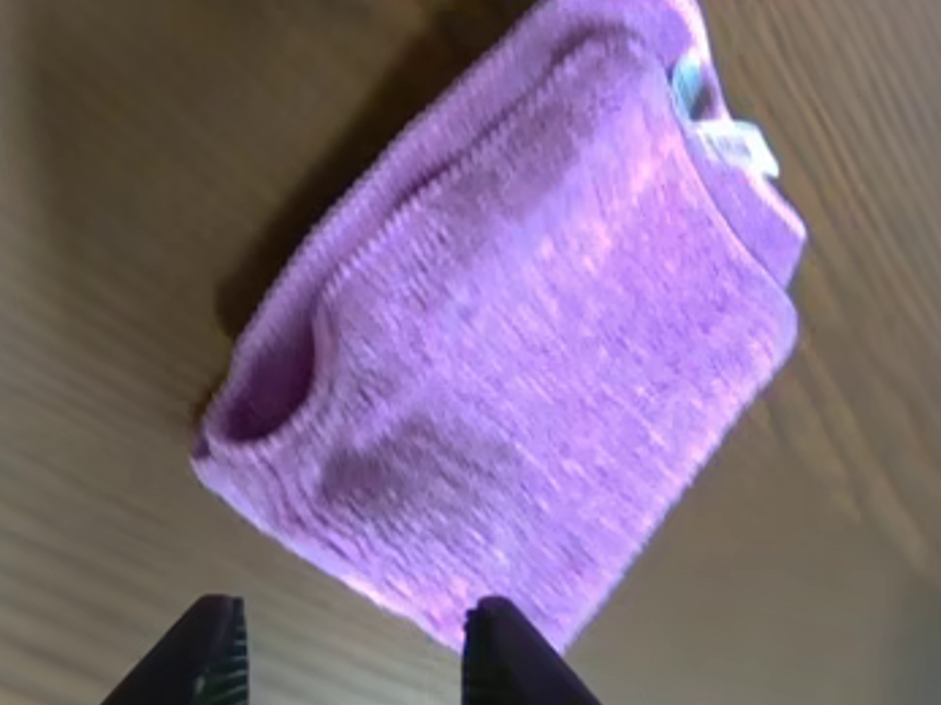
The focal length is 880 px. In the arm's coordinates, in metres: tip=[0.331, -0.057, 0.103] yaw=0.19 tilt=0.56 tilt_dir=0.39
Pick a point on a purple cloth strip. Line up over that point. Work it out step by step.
Purple cloth strip: pixel (516, 340)
Spot straight below the gripper: (61, 326)
Error right in the picture ≈ 0.106 m
Error up in the picture ≈ -0.015 m
Picture right, in the arm's axes = (cos(yaw), sin(yaw)) = (cos(0.19), sin(0.19)) = (0.982, 0.189)
Picture up, in the arm's axes = (-sin(yaw), cos(yaw)) = (-0.189, 0.982)
Move = error right × picture right + error up × picture up = 0.106 × (0.982, 0.189) + (-0.015) × (-0.189, 0.982) = (0.107, 0.005) m
New position = tip + move = (0.331, -0.057) + (0.107, 0.005) = (0.438, -0.052) m
Distance to move = √(0.107² + 0.005²) = 0.107 m
Lined up already (within 0.02 m)? 0.107 ≥ 0.02, so no
